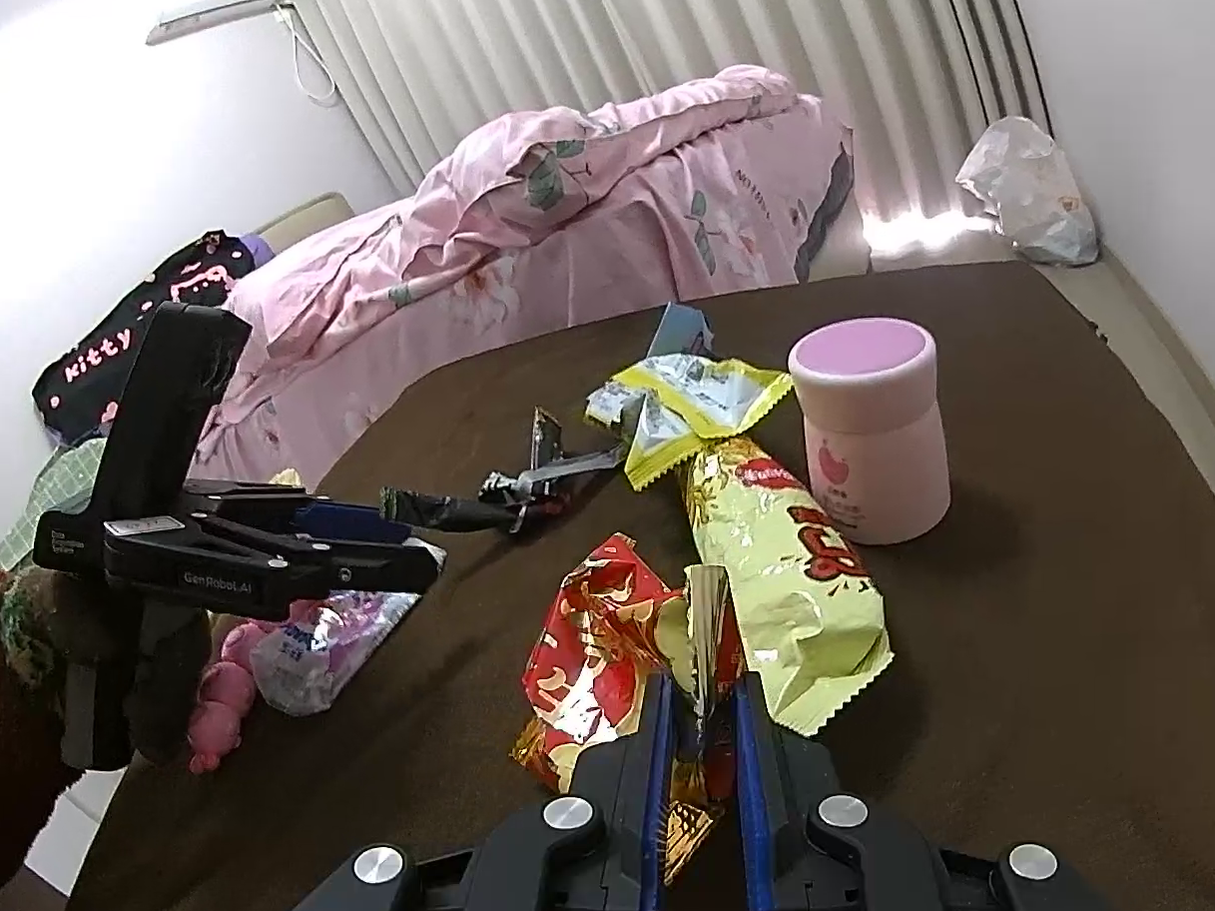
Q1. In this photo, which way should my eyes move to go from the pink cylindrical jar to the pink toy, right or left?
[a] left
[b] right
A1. [a]

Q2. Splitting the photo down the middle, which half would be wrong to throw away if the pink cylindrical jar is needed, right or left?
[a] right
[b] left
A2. [a]

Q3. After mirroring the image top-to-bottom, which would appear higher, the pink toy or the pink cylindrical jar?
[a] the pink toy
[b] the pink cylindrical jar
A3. [a]

